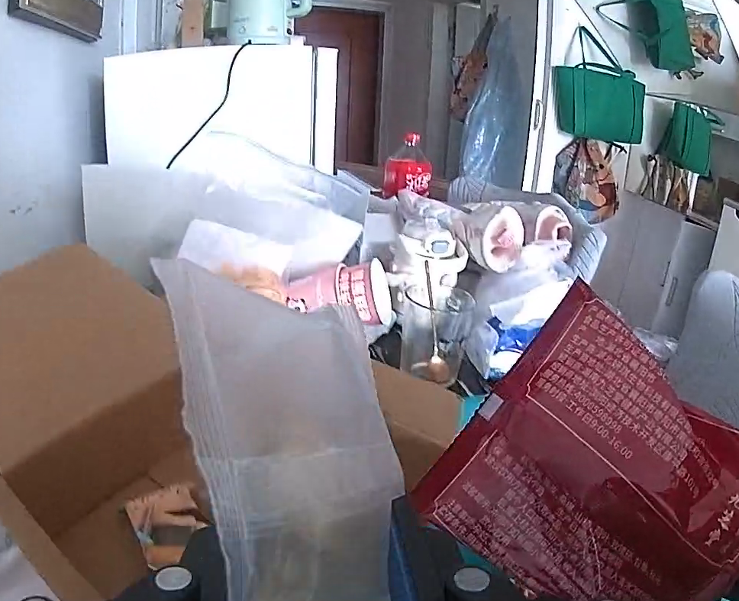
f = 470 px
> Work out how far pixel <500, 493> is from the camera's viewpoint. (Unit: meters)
Roughly 0.141 meters
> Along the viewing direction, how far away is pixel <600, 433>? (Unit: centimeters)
Roughly 13.0 centimeters
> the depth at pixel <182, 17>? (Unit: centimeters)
Roughly 95.9 centimeters
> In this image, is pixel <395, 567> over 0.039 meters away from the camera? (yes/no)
Yes
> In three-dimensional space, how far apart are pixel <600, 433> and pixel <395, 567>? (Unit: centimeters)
Roughly 8.1 centimeters
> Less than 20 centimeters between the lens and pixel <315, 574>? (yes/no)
Yes
